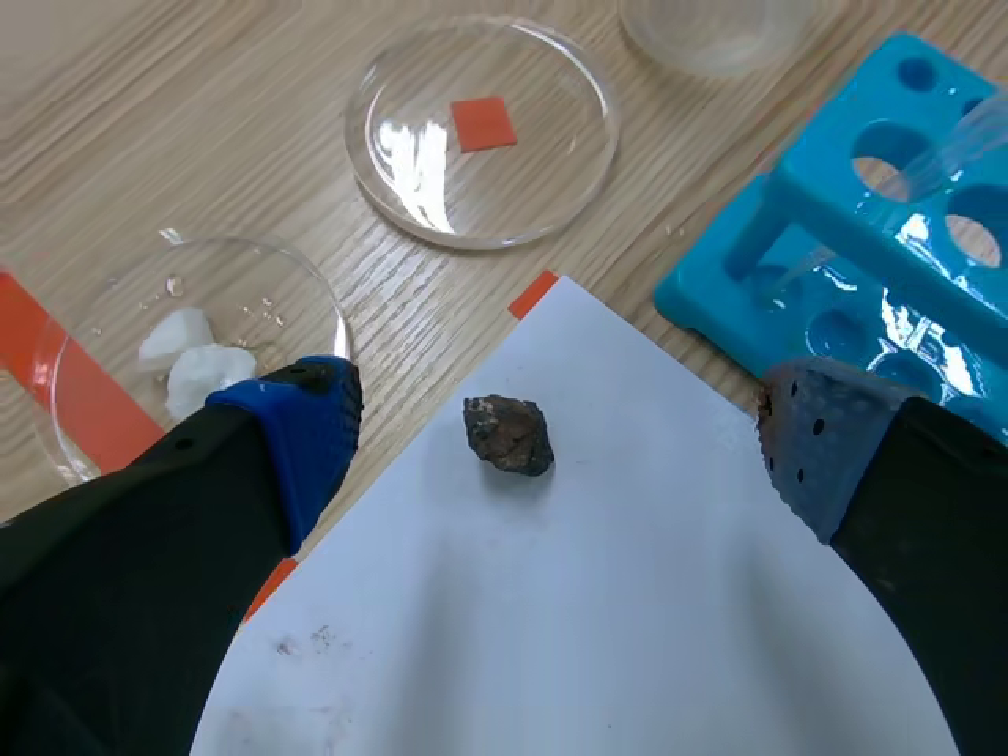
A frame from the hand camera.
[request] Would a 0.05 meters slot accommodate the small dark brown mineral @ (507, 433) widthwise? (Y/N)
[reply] Y
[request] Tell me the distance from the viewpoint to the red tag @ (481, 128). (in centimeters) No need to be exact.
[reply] 21 centimeters
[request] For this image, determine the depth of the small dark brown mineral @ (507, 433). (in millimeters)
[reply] 161 millimeters
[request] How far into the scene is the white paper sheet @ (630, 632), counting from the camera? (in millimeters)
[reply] 166 millimeters
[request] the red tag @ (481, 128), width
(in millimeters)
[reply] 20 millimeters
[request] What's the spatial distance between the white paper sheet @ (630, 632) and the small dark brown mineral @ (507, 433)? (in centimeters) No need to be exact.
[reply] 6 centimeters
